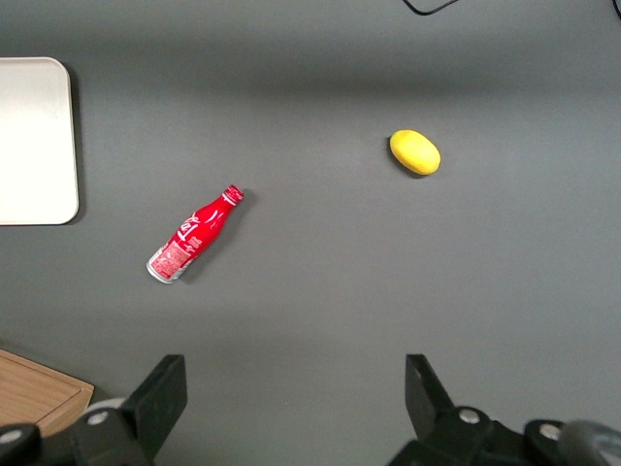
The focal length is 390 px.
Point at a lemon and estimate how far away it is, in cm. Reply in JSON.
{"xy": [414, 151], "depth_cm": 54.0}
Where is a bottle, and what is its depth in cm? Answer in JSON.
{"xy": [194, 235], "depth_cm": 55.0}
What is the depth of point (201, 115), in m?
0.574
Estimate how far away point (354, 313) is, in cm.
61.2
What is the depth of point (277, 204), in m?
0.590
